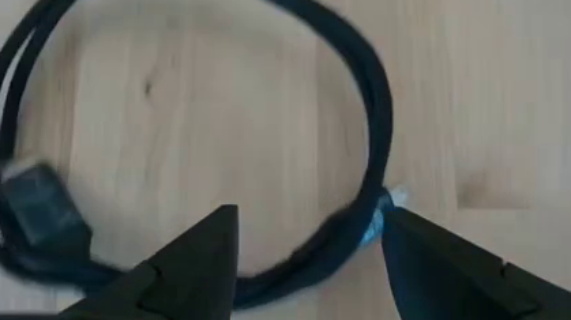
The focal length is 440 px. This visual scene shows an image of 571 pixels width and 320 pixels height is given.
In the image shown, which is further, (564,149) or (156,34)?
(156,34)

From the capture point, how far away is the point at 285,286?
0.134 metres

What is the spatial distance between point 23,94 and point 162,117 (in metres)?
0.060

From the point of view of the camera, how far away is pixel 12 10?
18.1cm

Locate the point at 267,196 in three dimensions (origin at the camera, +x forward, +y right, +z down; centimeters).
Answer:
(15.6, -0.6, 1.3)

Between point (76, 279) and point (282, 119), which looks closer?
point (76, 279)

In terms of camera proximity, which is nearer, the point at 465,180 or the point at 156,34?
the point at 465,180

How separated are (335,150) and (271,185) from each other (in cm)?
2.6

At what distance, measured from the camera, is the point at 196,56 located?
0.168 m

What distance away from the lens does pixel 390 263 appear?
10.2cm

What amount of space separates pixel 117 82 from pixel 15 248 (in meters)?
0.069

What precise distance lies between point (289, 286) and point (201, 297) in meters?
0.067

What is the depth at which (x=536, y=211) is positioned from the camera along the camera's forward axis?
0.147 meters

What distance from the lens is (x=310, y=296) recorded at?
14.9 centimetres

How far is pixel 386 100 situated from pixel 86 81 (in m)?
0.116

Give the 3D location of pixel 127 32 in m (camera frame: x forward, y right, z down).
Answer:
(0.173, -0.063, -0.051)

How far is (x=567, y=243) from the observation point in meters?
0.144

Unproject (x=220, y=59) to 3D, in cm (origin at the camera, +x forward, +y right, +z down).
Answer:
(16.7, -2.5, -3.8)

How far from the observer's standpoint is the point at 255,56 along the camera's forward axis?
0.165 meters

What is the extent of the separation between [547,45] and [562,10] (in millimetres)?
15

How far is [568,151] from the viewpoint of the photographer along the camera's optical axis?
149mm
